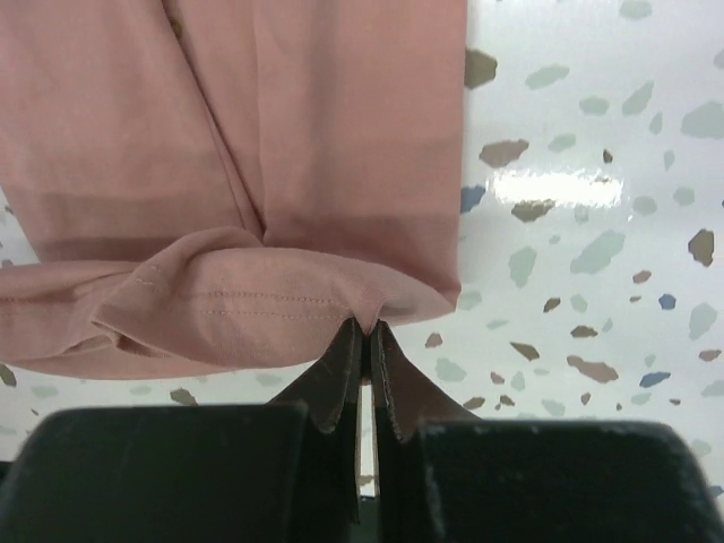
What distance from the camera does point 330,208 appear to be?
0.21m

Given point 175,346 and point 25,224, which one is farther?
point 25,224

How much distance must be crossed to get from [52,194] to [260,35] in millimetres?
139

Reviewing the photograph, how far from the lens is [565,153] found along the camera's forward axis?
0.640 feet

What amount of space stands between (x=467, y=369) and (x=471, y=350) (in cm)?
1.3

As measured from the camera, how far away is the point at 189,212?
222mm

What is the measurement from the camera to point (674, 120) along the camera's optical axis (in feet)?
0.60

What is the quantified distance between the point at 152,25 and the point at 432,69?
4.71 inches

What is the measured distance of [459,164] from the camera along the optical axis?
0.20 m

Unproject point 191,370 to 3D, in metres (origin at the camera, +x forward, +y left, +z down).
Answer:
(0.197, 0.080, 0.041)

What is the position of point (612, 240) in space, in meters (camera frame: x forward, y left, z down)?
(0.211, -0.115, -0.018)

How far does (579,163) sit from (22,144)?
0.27m

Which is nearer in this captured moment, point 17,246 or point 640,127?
point 640,127

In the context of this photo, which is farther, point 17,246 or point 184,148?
point 17,246

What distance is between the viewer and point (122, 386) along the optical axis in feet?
0.97

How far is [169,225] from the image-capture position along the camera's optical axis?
0.23m

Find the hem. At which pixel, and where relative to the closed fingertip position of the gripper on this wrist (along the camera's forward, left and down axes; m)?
(373,308), offset (-0.006, -0.002, -0.008)

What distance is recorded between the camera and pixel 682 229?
20.4cm
